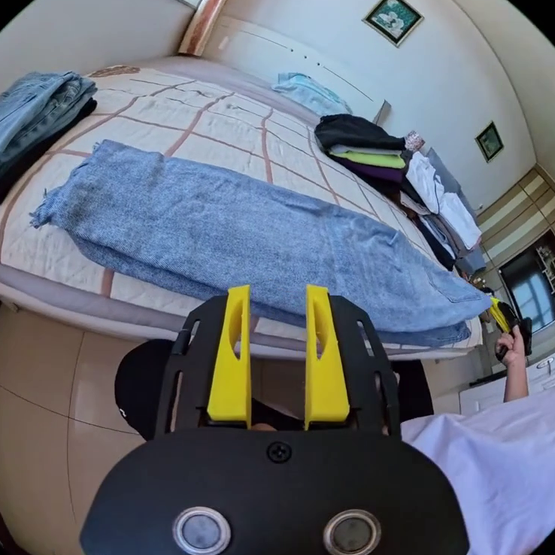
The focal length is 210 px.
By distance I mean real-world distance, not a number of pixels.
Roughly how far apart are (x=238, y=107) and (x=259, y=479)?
875mm

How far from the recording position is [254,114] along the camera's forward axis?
2.064 ft

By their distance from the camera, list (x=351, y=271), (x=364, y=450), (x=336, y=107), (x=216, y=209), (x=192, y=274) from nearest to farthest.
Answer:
(x=364, y=450) < (x=192, y=274) < (x=216, y=209) < (x=351, y=271) < (x=336, y=107)

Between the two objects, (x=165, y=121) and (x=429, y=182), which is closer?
(x=165, y=121)

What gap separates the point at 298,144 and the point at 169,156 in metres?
0.471

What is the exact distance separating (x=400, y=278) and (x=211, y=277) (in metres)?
0.400

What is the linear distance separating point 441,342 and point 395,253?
30.3 cm

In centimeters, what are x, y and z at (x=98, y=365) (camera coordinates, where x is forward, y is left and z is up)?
(50.4, 59.7, -28.6)

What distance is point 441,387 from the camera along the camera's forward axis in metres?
1.452

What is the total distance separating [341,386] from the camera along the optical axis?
0.067 metres

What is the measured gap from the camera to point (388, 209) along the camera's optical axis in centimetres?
73.4

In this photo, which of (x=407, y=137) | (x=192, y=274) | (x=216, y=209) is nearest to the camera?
(x=192, y=274)

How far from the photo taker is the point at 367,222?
0.442 metres

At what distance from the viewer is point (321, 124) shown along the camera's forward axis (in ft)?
2.672

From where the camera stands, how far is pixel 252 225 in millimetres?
281

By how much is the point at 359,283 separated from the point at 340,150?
0.613m

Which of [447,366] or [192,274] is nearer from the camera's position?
[192,274]

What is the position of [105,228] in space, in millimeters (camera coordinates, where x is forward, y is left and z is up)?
(179, 185, 56)

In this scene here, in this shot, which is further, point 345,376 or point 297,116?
point 297,116

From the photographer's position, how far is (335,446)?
44mm

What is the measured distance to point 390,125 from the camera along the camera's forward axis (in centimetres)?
191.7

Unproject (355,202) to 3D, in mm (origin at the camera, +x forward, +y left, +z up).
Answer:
(561, -223, 215)

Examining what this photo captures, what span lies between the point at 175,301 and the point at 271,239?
0.147 metres
